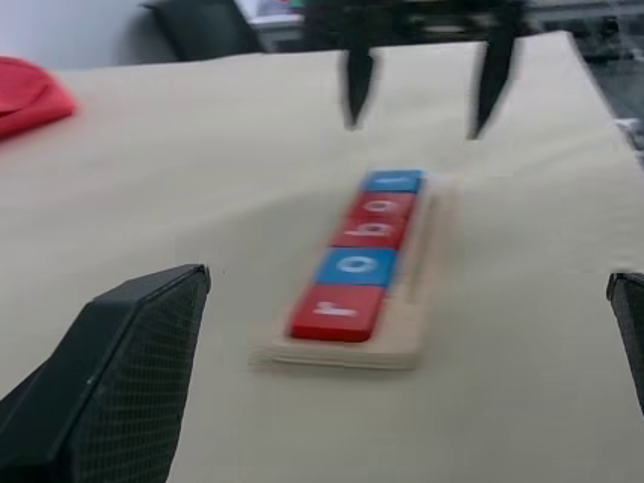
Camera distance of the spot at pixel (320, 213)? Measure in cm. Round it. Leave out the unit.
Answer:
34
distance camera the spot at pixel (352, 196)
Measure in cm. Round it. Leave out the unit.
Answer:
36
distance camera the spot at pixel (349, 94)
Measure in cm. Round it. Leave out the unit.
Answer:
35
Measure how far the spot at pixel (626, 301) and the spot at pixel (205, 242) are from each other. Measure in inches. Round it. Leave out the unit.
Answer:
10
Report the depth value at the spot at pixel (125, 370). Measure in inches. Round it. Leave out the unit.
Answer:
3
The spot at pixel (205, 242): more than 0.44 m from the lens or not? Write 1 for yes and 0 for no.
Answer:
0
